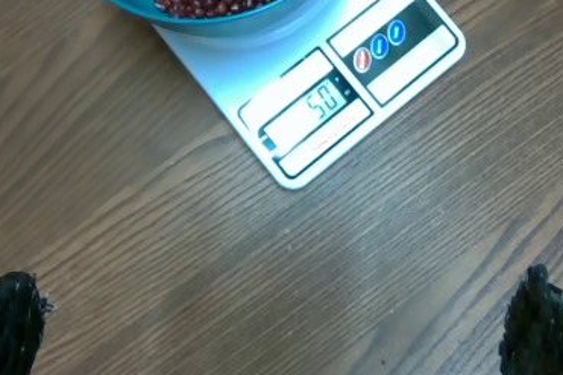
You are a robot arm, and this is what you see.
the white scale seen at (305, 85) distance from fingertips:
22.3 centimetres
